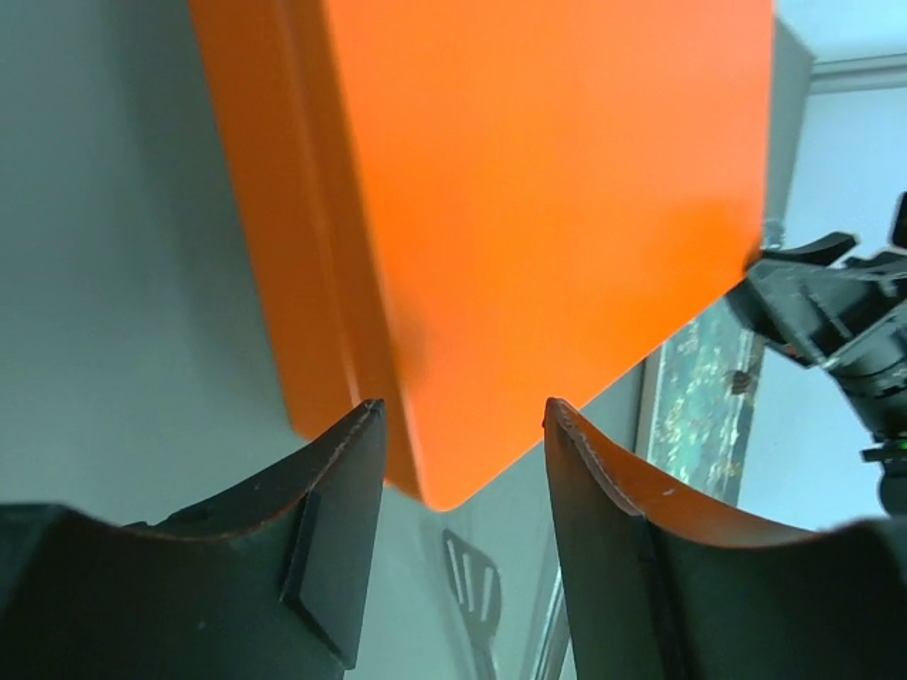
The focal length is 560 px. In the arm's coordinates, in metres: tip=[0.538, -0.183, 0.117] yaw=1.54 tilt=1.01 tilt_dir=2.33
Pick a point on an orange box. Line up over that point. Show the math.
Orange box: pixel (496, 194)
Going straight down, the gripper lands at: (416, 396)
Error right in the picture ≈ 0.035 m
Error up in the picture ≈ 0.058 m
Picture right, in the arm's axes = (cos(yaw), sin(yaw)) = (cos(1.54), sin(1.54)) = (0.031, 1.000)
Picture up, in the arm's axes = (-sin(yaw), cos(yaw)) = (-1.000, 0.031)
Move = error right * picture right + error up * picture up = 0.035 * (0.031, 1.000) + 0.058 * (-1.000, 0.031) = (-0.057, 0.037) m
Target = tip + move = (0.538, -0.183) + (-0.057, 0.037) = (0.481, -0.146) m
Distance to move = sqrt((-0.057)^2 + 0.037^2) = 0.068 m
Lined up before moving (within 0.02 m)? 0.068 >= 0.02, so no
